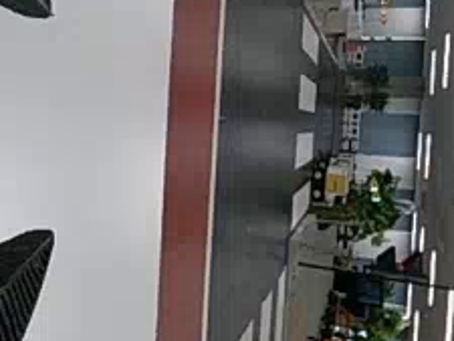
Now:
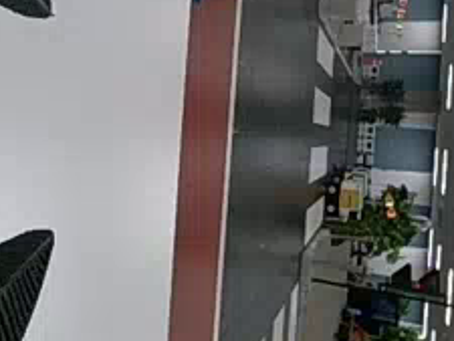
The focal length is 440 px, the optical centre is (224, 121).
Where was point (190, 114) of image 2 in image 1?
[176, 100]
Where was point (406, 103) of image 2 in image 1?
[390, 89]
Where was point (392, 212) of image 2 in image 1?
[377, 197]
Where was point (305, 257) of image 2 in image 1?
[292, 242]
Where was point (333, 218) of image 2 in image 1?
[320, 203]
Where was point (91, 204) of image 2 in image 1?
[80, 182]
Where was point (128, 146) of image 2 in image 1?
[114, 126]
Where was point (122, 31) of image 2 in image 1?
[106, 12]
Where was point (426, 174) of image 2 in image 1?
[410, 158]
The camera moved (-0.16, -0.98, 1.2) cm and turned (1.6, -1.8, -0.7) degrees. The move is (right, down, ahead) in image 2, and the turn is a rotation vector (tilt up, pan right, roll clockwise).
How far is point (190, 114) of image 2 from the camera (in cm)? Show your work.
Same point in image 1: (176, 100)
Lens distortion: small
With the camera's turn undone = (176, 100) rotated by (-1.6, 1.8, 0.7) degrees = (190, 112)
Parallax in y = 112 − 114 = -2 px, too small to triangulate
Depth by eye ≈ 258.4 cm
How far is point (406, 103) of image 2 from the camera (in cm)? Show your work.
Same point in image 1: (390, 89)
Lens distortion: small
With the camera's turn undone = (390, 89) rotated by (-1.6, 1.8, 0.7) degrees = (406, 103)
Parallax in x = 406 − 406 = 0 px, too small to triangulate
Depth by eye ≈ 1205.5 cm
